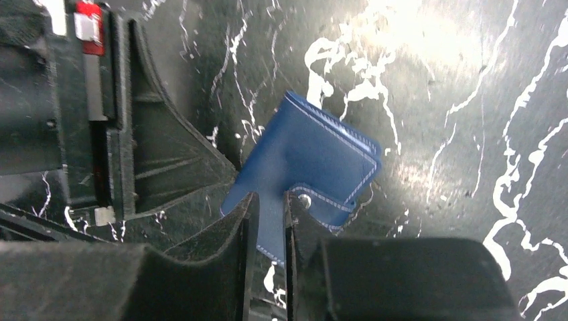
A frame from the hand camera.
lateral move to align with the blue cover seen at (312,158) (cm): right: 2.7
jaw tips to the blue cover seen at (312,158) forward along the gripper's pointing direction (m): 0.042
